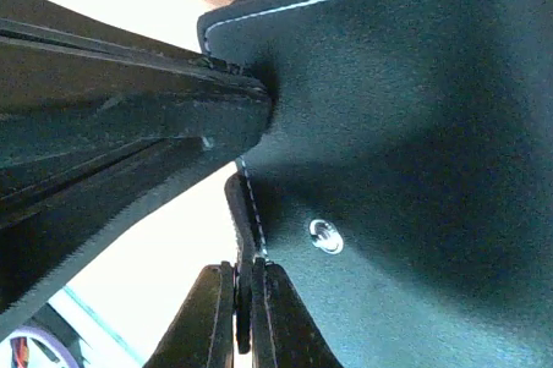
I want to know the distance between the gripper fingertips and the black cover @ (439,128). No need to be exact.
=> About 2 inches.
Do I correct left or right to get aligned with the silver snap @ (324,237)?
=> Right, I think.
